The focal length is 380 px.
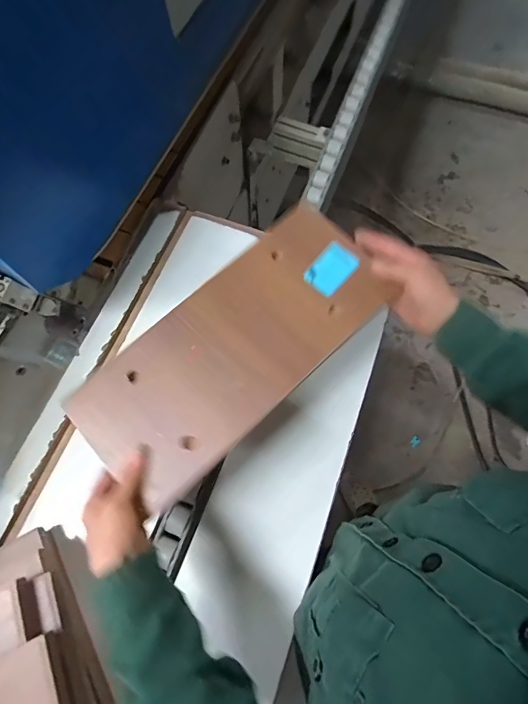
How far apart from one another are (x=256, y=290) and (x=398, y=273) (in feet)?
0.529

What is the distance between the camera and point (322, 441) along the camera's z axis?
54.5cm

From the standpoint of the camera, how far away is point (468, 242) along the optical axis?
5.989 ft

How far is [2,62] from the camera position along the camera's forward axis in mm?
608

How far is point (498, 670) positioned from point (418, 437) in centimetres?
142.4

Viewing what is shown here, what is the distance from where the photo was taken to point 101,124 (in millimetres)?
700

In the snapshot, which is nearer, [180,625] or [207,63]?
[180,625]

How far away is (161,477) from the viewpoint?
394mm

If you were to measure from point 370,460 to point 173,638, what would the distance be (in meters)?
1.267

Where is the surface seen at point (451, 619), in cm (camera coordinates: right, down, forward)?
(10.9, 15.6, 22.4)

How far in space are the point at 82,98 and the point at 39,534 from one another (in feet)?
2.284

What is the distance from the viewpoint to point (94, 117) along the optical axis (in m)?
0.693

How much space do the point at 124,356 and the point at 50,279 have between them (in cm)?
46.3

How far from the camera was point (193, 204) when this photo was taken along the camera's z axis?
817 millimetres

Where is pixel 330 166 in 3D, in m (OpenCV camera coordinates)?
(0.127, -0.354, 0.733)

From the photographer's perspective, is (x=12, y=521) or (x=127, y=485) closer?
(x=127, y=485)

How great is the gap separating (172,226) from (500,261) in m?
1.638

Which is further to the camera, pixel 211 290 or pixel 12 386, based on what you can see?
pixel 12 386

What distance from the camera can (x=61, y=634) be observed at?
36.5 cm

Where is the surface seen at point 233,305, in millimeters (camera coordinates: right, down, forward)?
(-35, -54, 450)

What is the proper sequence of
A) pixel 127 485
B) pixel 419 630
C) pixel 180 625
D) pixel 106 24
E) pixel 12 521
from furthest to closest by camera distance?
pixel 106 24 > pixel 12 521 > pixel 127 485 > pixel 180 625 > pixel 419 630

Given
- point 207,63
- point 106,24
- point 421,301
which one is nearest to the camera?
point 421,301

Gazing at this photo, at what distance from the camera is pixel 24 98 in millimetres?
646
